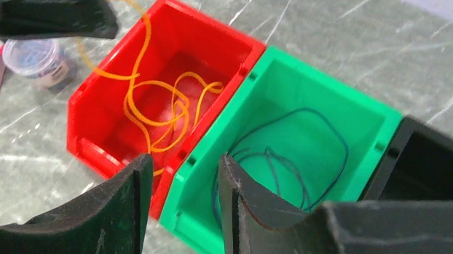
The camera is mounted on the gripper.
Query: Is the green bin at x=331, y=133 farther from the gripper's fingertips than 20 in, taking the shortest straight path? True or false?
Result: False
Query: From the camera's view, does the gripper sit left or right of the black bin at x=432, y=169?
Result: Left
